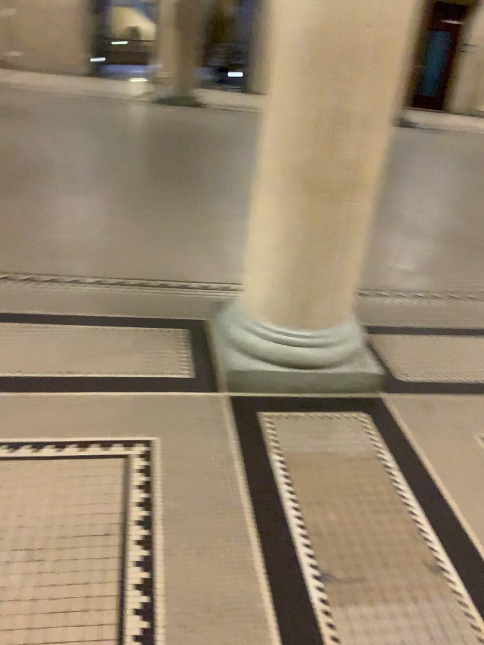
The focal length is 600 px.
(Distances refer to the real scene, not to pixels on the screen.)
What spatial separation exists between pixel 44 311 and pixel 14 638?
74.1 inches

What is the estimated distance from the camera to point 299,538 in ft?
6.16

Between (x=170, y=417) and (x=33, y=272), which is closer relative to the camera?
(x=170, y=417)

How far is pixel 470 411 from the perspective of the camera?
266cm

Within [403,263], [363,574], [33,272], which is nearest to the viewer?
[363,574]

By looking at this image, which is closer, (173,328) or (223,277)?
(173,328)

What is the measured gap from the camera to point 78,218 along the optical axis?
4554mm

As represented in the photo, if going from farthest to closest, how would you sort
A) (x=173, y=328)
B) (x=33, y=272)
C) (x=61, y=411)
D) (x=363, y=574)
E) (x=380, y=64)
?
(x=33, y=272)
(x=173, y=328)
(x=61, y=411)
(x=380, y=64)
(x=363, y=574)

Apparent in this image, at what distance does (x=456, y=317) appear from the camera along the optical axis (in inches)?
143

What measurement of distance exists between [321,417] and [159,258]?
6.16ft

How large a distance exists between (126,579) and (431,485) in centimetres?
115

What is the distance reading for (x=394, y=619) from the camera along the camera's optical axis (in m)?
1.64

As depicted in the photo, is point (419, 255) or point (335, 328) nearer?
point (335, 328)

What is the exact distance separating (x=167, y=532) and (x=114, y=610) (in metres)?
0.31

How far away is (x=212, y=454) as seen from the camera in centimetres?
221

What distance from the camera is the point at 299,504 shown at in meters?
2.02

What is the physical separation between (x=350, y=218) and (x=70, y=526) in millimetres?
1537

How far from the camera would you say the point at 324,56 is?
2159 millimetres

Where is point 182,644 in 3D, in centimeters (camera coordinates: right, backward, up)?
(-15, -151, -82)

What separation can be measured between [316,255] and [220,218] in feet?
7.99

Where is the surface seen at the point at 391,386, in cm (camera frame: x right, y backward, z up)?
(70, -279, -30)

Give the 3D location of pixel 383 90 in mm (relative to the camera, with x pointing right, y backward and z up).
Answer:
(519, -2188, 851)

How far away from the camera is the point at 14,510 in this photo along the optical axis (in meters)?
1.86
